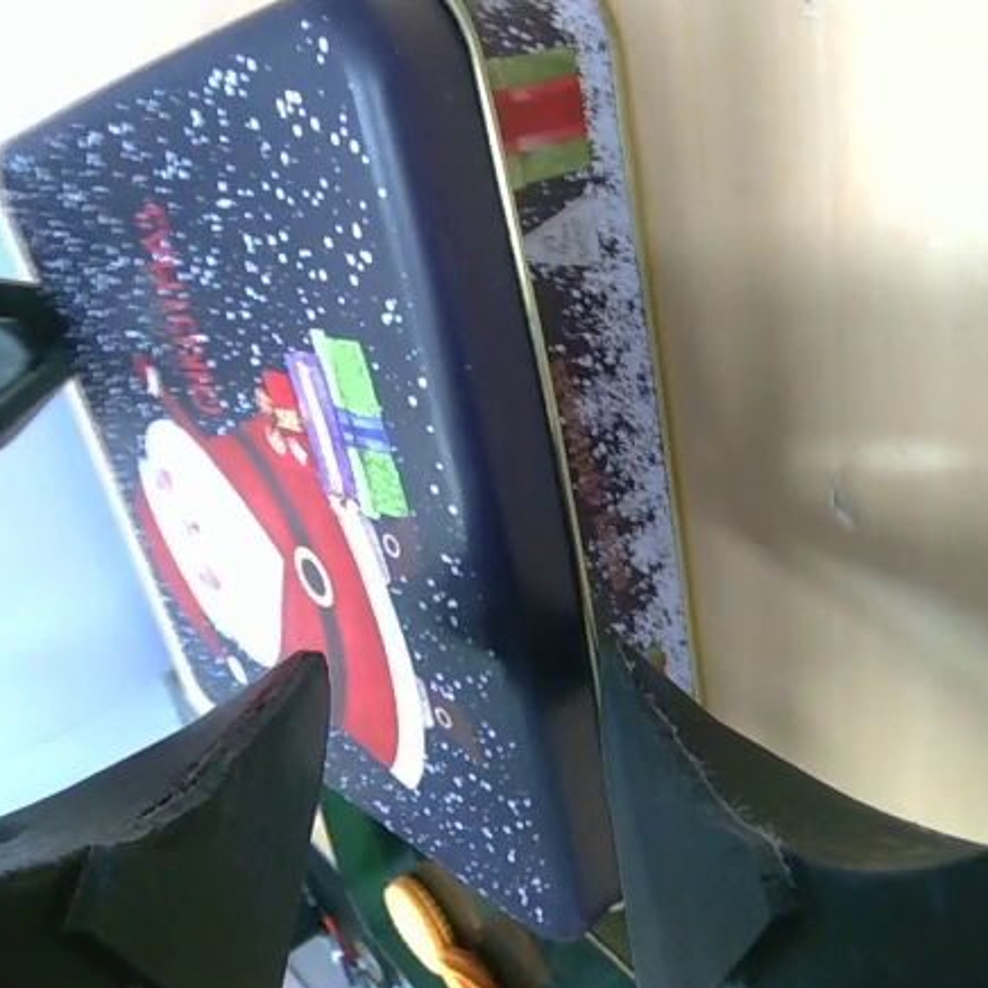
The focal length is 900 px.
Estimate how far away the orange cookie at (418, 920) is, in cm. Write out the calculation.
Physical size ≈ 3.9 cm
Opposite edges: (395, 880), (440, 956)
Size in the image = √((440 − 395)² + (956 − 880)²) = 88 px
Depth = focal length × physical size ÷ size in the image = 900 × 3.9 ÷ 88 = 39.9 cm
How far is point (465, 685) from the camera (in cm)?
16.4
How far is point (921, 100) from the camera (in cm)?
11.5
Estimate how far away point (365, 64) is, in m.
0.120
